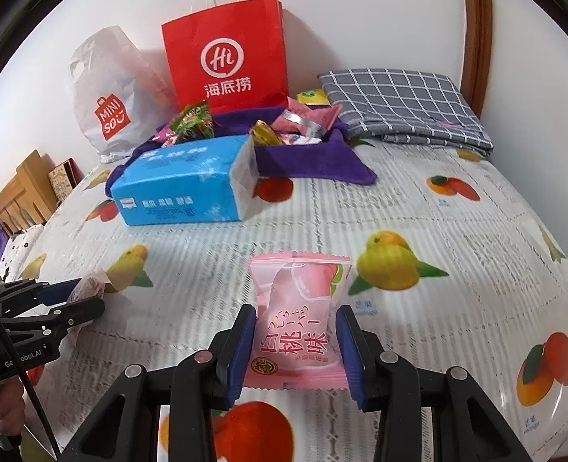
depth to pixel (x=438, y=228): 20 centimetres
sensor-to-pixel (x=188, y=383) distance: 6 centimetres
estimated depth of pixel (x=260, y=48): 35 centimetres
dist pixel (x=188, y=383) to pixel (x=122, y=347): 13 centimetres
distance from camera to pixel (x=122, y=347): 14 centimetres
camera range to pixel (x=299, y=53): 43 centimetres
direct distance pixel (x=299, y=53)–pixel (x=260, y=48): 13 centimetres
